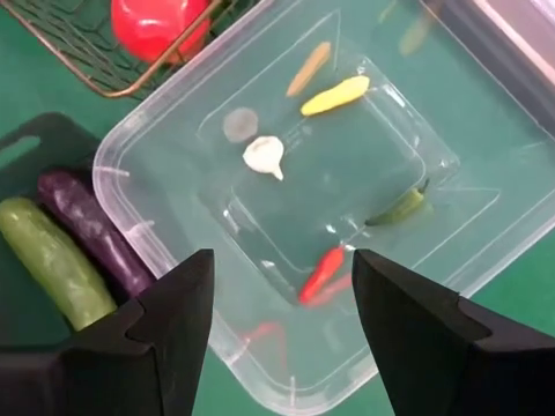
measured distance the garlic at pixel <264, 155> to the surface at <169, 149> = 0.108 meters
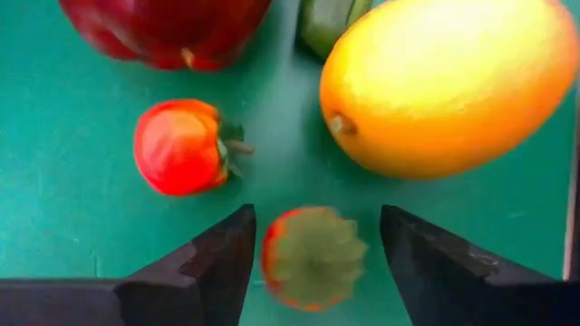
measured distance the surface at <462, 265> to the orange fruit at pixel <449, 86> = 0.041 meters
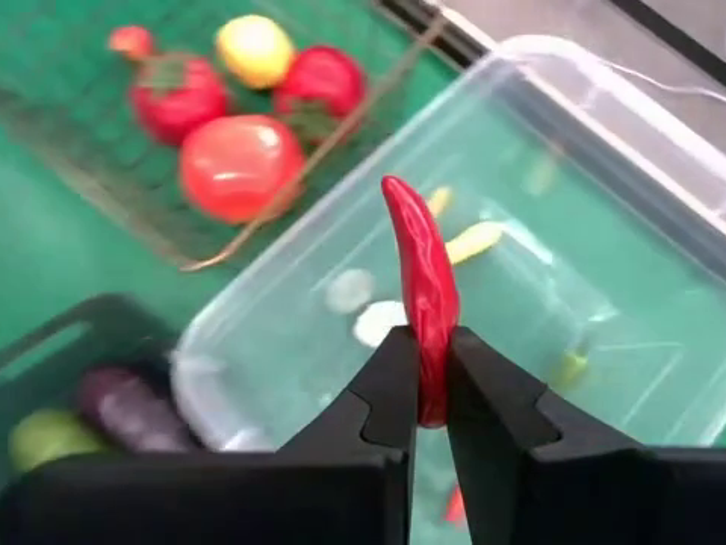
measured distance the surface at <646, 170> to the red chili at pixel <431, 377> = 0.351 meters
